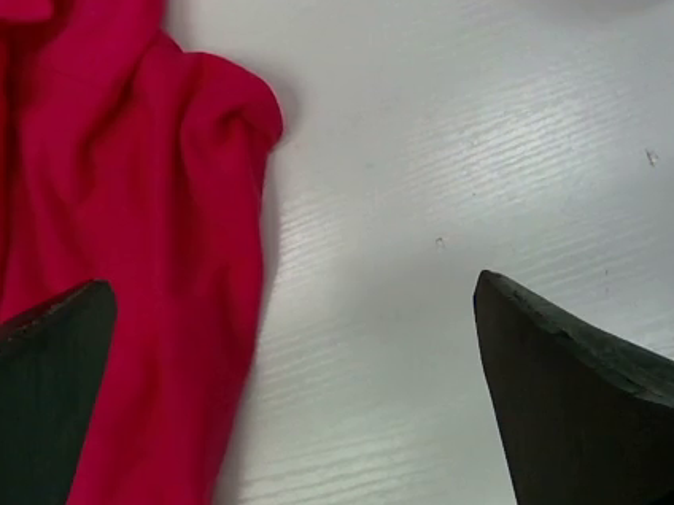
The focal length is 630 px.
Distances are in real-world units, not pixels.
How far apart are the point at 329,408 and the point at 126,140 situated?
15.5 centimetres

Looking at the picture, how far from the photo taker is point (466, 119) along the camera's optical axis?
27.0 cm

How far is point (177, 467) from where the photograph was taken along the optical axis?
0.280 metres

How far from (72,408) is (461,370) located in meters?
0.184

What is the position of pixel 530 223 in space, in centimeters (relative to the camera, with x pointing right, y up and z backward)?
(8.1, 1.3, -26.7)

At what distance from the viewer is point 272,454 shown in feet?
0.945

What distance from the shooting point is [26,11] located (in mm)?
273

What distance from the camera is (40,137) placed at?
28.8cm

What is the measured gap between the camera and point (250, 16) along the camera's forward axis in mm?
285

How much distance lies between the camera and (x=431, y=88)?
0.893ft

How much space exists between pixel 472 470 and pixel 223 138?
178 mm

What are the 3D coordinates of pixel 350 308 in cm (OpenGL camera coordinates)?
(0.6, -2.5, -28.1)

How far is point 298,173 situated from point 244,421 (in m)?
0.115

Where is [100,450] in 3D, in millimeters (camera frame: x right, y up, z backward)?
(-108, -91, -289)

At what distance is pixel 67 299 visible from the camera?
0.410ft

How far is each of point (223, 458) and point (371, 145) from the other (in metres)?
0.157

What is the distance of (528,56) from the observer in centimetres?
26.5

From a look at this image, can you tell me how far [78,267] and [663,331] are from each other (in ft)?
0.848
